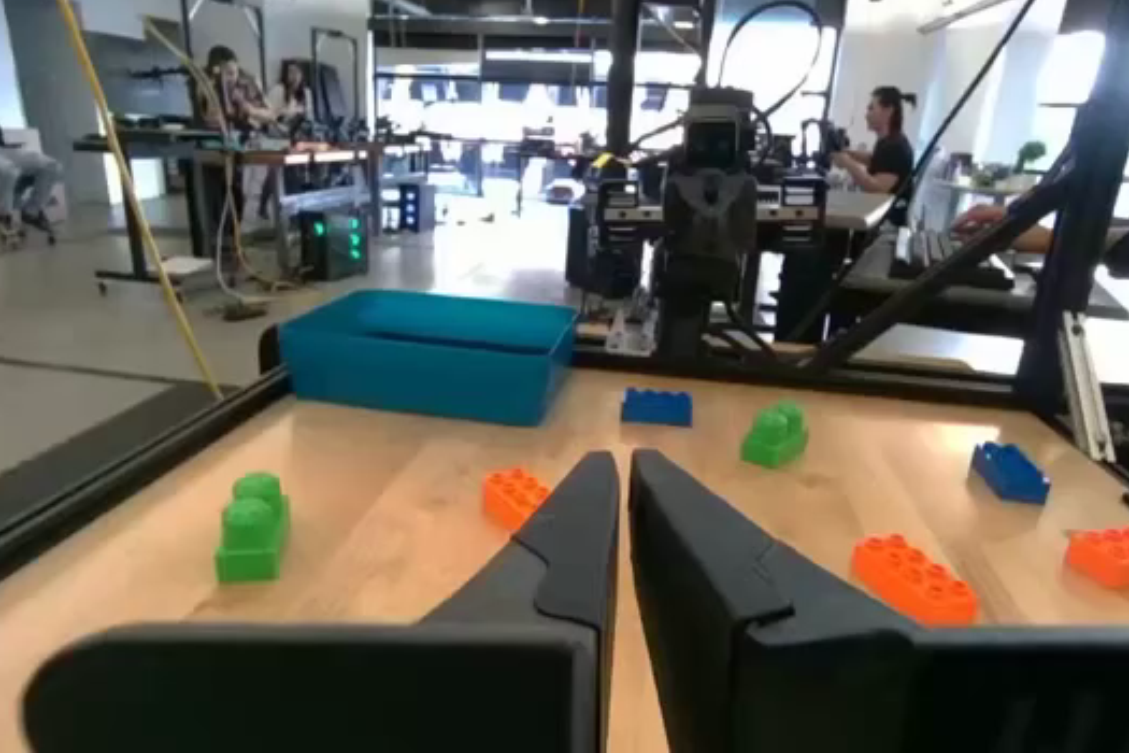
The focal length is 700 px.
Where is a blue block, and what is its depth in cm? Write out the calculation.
Location: (1001, 463)
Opposite edges: (983, 446), (1040, 504)
Apparent span = √((1040 - 983)² + (504 - 446)²) = 81 px
Real span ≈ 5.9 cm
Depth = focal length · real span / apparent span = 700 · 5.9 / 81 = 51.0 cm
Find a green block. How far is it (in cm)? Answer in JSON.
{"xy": [777, 439], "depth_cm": 55.0}
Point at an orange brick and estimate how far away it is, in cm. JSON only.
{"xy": [1125, 558], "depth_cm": 41.5}
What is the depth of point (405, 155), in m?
4.94
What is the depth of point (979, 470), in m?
0.56
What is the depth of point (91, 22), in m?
4.25
